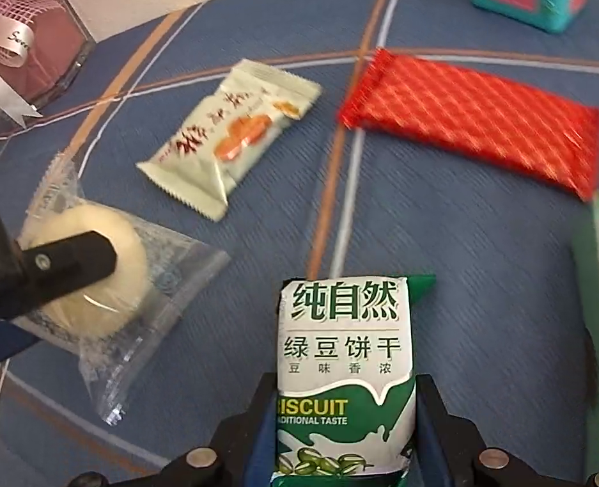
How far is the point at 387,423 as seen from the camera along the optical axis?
9.5 centimetres

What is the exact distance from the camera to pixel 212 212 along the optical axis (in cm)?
18.5

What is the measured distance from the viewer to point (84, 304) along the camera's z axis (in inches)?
5.45

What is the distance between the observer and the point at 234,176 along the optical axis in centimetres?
18.6

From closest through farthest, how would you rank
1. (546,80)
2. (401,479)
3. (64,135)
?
(401,479)
(546,80)
(64,135)

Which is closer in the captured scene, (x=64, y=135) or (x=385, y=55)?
(x=385, y=55)

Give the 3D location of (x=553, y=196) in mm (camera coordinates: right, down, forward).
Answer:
(104, -22, 137)

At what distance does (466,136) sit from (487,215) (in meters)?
0.036

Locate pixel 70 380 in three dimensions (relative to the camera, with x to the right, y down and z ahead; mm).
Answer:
(-121, 67, 170)

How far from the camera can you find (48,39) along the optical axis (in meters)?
0.329

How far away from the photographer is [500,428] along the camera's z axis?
106 mm

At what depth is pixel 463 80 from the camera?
166mm

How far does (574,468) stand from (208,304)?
156 mm

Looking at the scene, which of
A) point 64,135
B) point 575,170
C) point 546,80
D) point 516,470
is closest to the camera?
point 516,470

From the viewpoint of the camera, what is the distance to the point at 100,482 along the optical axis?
0.065 metres

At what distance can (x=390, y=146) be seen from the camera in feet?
0.567

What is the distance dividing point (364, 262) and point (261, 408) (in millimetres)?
75

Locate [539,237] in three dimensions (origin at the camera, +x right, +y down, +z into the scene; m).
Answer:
(0.092, -0.004, 0.132)

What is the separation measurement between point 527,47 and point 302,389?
0.729 ft

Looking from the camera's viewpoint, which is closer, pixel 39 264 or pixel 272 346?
pixel 39 264

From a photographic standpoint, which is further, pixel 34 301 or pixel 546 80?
pixel 546 80

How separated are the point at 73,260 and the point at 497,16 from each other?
0.274 m

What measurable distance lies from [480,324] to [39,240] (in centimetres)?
17.8
